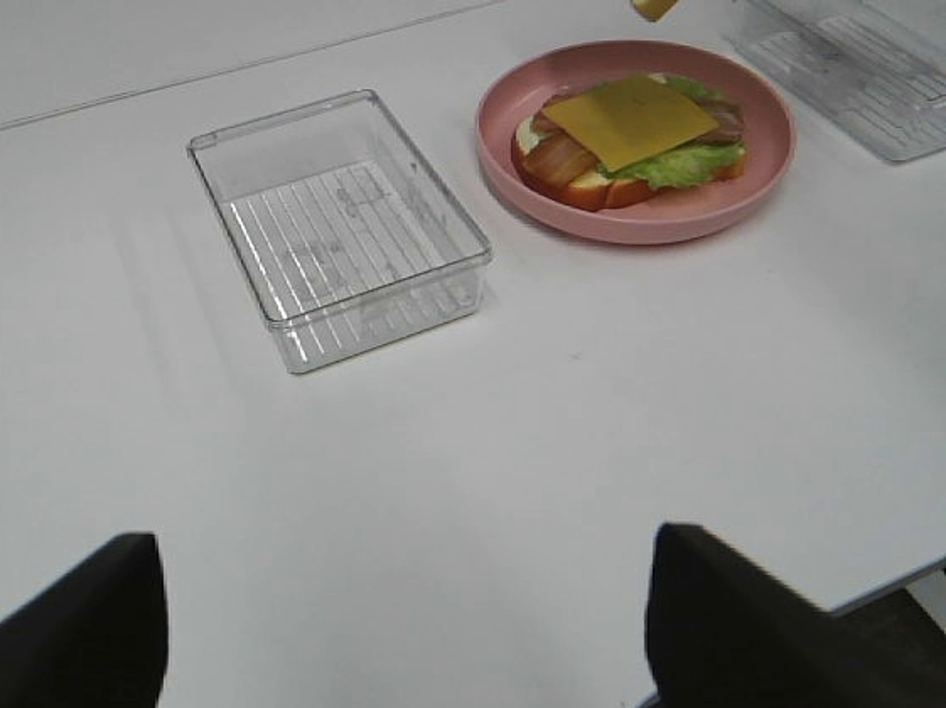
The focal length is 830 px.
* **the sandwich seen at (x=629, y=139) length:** 155 mm
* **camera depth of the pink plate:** 535 mm
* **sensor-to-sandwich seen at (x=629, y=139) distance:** 542 mm
